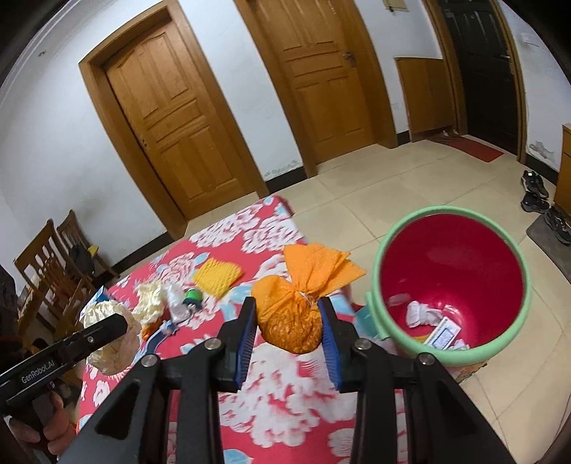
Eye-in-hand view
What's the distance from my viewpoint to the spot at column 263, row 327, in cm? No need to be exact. The spot at column 263, row 327 sits 11 cm from the camera.
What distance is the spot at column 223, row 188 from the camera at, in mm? The range from the camera to the spot at column 223, row 188 is 1932 mm.
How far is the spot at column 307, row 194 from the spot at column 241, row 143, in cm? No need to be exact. The vector from the spot at column 307, row 194 to the spot at column 241, row 143 has a length of 65 cm.
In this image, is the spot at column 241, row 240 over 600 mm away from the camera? No
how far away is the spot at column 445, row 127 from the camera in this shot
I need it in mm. The camera is separated from the spot at column 445, row 127 by 1646 mm.
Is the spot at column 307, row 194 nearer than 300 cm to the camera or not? Yes
